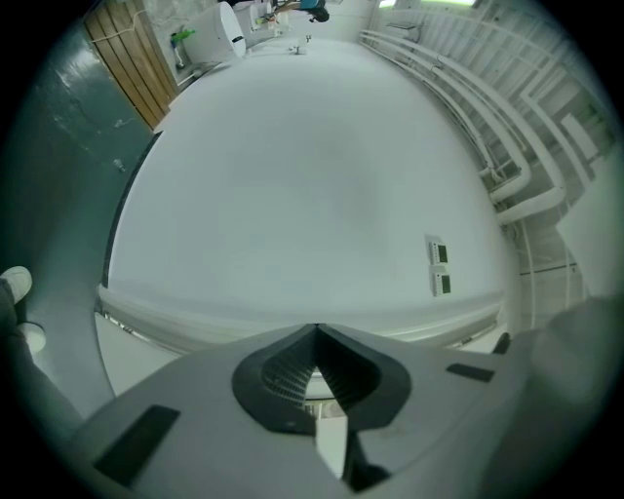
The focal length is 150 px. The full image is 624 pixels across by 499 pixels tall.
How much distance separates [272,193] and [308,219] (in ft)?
0.510

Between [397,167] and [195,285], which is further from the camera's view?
[397,167]

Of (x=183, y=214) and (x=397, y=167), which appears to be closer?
(x=183, y=214)

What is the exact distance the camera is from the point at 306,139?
531 mm

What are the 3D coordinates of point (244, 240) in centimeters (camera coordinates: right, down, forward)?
(-21.1, -3.3, 42.5)

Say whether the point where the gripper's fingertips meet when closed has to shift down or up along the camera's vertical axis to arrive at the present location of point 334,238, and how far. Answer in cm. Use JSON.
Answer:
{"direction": "up", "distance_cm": 9.3}

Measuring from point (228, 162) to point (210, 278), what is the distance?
17.59 inches

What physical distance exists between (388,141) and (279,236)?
0.694m

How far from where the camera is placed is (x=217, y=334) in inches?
13.89

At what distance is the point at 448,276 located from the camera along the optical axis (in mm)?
454

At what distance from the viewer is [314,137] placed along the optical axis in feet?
1.762

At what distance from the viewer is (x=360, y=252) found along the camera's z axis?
1.454 feet

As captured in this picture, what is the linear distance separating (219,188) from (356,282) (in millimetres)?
567

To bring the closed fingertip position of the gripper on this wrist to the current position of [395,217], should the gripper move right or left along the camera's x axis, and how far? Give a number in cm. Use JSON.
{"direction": "right", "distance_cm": 28.7}

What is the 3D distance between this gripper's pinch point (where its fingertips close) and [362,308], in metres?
0.347

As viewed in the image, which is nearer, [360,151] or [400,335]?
[400,335]

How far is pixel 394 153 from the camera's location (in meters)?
0.558

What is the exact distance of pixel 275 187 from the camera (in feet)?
1.544

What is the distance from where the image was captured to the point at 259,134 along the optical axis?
0.524 metres

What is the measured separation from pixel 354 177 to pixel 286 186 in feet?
0.830

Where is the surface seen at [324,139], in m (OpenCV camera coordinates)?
(0.047, -0.475, 0.538)

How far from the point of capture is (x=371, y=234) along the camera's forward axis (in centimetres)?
46.0

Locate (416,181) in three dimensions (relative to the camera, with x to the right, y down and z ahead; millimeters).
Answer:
(455, -306, 533)

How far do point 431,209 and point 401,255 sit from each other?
286mm

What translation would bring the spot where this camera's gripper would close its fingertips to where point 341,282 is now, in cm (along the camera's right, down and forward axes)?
(7.5, 3.8, 31.0)
